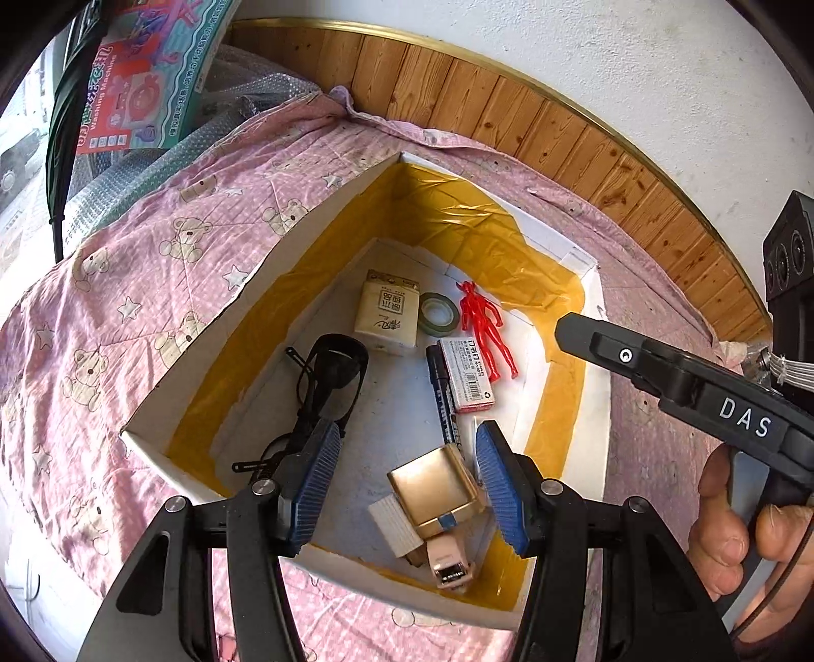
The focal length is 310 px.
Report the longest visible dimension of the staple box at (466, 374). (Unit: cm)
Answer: 7.5 cm
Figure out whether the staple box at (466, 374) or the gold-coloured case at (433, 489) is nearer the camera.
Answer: the gold-coloured case
